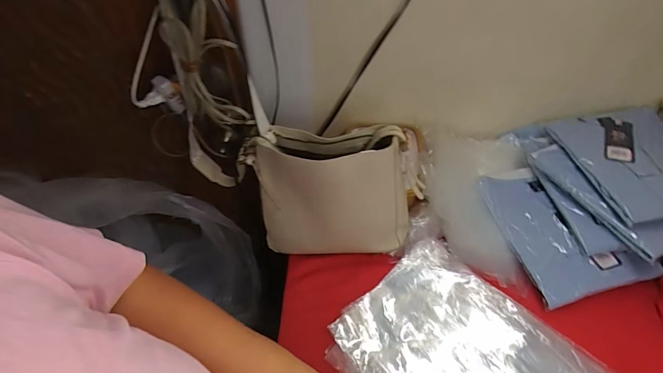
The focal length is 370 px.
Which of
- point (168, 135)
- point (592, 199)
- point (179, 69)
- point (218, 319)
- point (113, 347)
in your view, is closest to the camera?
point (113, 347)

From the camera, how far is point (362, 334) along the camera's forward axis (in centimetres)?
58.5

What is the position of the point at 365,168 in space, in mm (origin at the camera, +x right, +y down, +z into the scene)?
(52, -28, 569)

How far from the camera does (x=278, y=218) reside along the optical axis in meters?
0.66

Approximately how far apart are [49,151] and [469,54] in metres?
0.92

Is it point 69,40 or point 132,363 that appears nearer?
point 132,363

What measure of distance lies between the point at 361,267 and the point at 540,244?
317 millimetres

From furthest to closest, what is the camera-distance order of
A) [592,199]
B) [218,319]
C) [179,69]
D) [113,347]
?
[592,199] → [179,69] → [218,319] → [113,347]

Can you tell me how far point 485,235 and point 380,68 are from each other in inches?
16.46

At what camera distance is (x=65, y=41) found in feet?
2.00

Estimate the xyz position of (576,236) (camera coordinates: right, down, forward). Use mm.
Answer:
(436, 89, 656)

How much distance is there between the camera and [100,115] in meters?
0.74

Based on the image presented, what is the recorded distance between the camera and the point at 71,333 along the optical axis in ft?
0.67

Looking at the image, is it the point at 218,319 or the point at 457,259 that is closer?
the point at 218,319

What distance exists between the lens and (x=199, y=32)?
1.819 feet

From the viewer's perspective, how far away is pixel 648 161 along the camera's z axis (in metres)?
0.65

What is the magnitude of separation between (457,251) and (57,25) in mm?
763

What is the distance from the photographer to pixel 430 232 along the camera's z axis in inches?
26.21

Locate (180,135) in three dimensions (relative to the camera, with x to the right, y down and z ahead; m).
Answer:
(-0.324, -0.110, 0.791)

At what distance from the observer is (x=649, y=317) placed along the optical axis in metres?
0.56

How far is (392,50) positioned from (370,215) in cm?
36.3

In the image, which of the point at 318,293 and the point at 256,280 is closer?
the point at 318,293

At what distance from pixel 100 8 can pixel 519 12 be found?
75.0 cm
